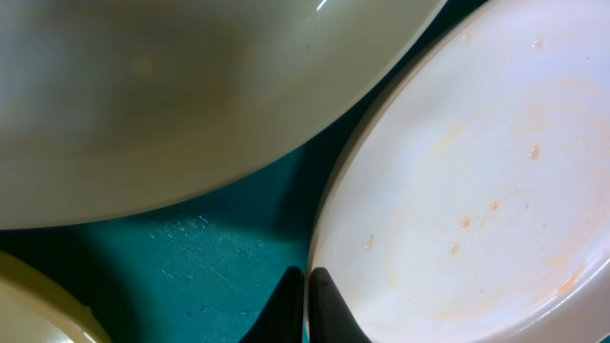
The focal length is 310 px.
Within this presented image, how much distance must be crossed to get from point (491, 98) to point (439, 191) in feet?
0.119

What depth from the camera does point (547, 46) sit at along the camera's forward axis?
0.102 metres

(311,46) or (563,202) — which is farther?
(563,202)

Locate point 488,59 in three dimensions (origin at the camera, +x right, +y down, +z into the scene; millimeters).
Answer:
(58, -36, 97)

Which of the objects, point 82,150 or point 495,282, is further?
point 495,282

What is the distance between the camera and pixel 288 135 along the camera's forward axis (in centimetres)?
8.9

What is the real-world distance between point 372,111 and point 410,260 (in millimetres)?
65

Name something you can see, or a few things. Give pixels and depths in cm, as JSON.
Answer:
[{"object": "tray floor", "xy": [220, 248], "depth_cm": 10.2}]

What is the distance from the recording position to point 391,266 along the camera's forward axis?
0.122m

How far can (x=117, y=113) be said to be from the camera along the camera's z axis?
7.8 cm

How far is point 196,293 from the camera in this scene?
10.7 centimetres

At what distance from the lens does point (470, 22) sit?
0.090 metres

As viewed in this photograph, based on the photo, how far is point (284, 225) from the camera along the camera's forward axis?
0.106 m

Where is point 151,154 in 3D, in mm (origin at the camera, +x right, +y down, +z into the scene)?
(-41, -5, 82)

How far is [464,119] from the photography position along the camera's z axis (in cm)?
10.5

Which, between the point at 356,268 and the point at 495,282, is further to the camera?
the point at 495,282

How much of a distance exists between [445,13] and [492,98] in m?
0.034

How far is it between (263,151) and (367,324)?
0.089 meters
